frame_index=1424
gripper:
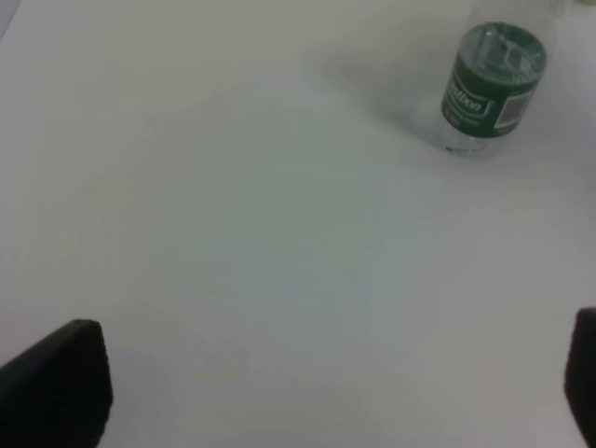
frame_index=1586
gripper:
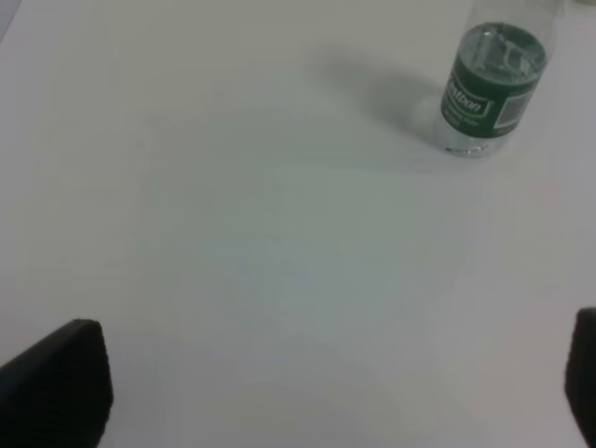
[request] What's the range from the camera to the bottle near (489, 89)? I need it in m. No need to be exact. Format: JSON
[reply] {"value_m": 0.36}
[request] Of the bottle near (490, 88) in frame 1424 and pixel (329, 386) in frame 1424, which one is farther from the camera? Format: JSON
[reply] {"value": "bottle near (490, 88) in frame 1424"}
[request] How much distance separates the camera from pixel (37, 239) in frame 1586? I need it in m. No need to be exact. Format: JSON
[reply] {"value_m": 0.37}
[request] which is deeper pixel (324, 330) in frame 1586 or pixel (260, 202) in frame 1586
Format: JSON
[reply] {"value": "pixel (260, 202) in frame 1586"}
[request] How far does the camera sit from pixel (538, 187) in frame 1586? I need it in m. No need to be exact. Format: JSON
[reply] {"value_m": 0.41}
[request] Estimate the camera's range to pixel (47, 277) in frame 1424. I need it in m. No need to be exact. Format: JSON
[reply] {"value_m": 0.35}
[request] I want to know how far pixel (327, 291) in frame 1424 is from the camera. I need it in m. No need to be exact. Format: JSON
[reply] {"value_m": 0.35}
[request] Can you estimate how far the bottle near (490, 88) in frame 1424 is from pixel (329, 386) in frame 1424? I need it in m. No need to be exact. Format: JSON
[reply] {"value_m": 0.21}
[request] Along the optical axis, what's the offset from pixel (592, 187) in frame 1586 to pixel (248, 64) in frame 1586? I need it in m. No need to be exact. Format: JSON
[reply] {"value_m": 0.07}
